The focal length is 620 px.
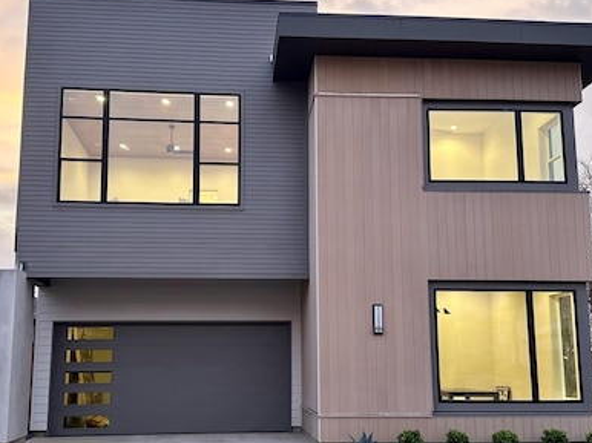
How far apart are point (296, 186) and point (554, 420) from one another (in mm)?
5396

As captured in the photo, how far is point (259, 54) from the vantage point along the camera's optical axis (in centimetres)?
1108

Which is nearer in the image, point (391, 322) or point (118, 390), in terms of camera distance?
point (391, 322)

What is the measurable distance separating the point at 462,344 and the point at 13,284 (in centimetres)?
688

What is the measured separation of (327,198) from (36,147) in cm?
489

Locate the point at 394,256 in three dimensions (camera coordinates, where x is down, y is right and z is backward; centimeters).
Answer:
(53, 147, -934)

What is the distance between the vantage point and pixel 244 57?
36.2ft

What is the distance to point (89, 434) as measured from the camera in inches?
415

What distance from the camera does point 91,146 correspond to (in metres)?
10.5

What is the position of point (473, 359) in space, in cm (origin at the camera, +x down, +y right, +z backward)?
(207, 264, -928)

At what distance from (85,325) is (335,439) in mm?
5024

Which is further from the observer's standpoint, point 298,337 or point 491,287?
point 298,337

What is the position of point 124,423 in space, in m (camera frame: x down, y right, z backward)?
(3.56, -3.01, -10.68)

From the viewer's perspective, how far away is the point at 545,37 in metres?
9.57

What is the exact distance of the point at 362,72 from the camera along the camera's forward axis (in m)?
9.92

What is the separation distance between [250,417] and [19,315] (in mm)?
4293

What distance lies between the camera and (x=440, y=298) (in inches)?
369

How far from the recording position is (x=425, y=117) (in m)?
9.92

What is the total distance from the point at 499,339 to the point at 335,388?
2.59 metres

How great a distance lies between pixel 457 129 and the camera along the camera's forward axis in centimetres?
999
